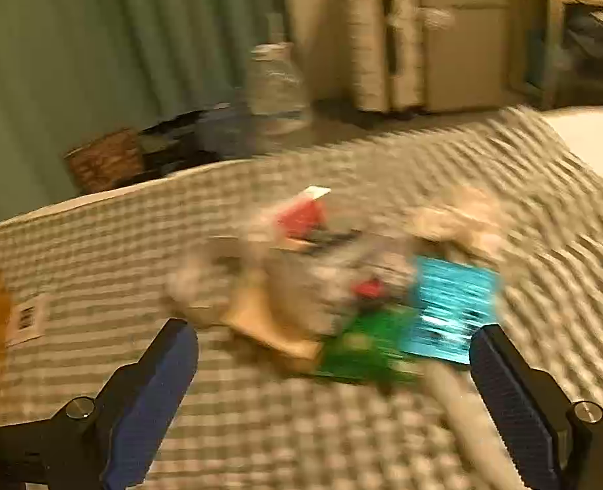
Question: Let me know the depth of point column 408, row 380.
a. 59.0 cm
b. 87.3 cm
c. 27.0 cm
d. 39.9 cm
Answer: c

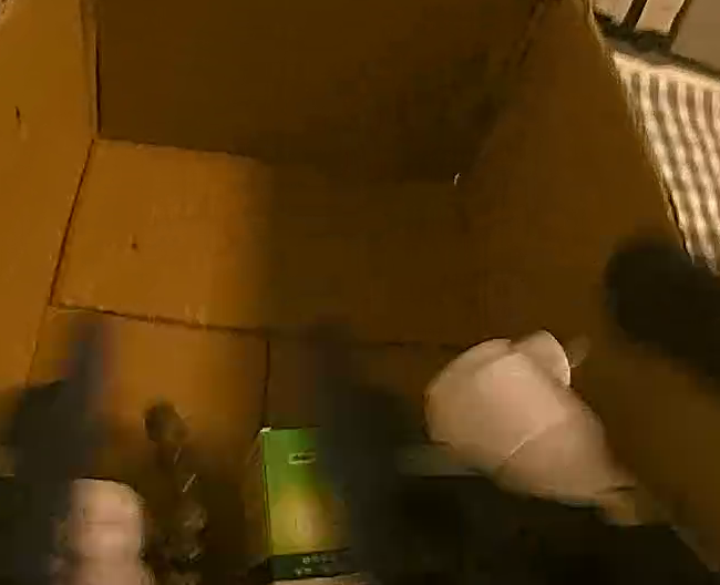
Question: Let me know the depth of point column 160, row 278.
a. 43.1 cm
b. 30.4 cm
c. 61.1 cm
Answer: b

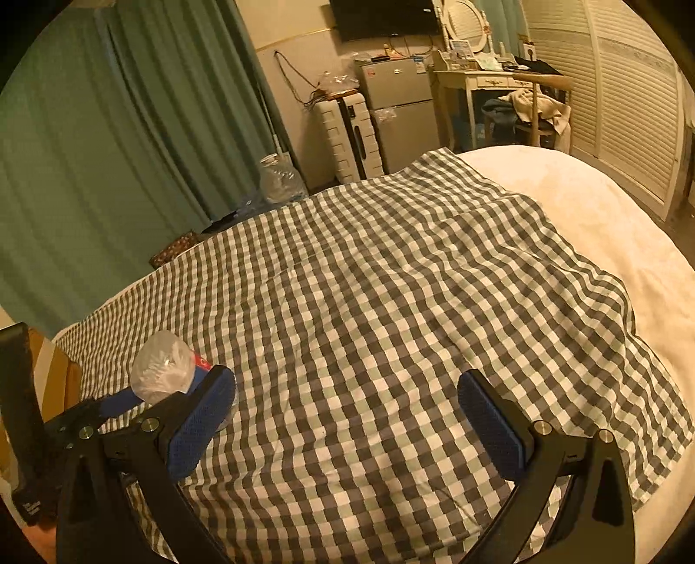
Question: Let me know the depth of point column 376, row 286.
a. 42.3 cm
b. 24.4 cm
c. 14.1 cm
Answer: b

